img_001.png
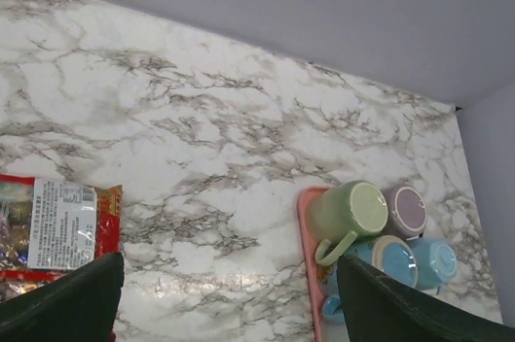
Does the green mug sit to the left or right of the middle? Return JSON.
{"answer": "right"}
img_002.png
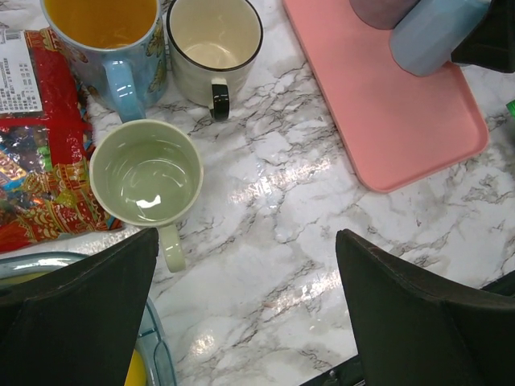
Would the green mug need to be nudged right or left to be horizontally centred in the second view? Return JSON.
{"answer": "right"}
